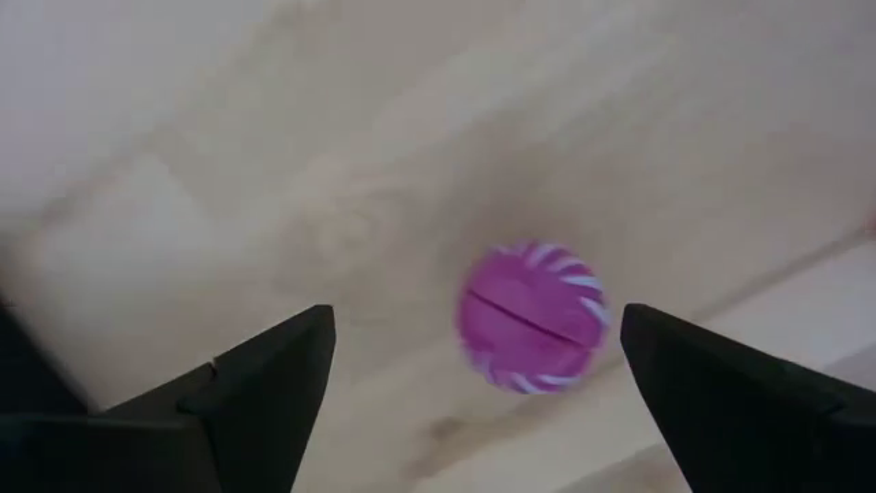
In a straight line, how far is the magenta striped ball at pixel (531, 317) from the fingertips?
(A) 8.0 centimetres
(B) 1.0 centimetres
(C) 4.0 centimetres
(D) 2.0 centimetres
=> (C)
